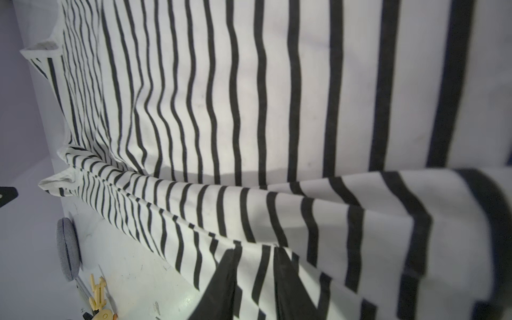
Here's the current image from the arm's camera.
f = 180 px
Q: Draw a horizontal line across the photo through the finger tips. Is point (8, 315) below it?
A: yes
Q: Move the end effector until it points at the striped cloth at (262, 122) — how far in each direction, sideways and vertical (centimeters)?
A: right by 0.6 cm, up by 5.7 cm
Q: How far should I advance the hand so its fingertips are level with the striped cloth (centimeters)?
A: about 3.7 cm
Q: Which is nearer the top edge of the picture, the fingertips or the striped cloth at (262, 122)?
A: the striped cloth at (262, 122)
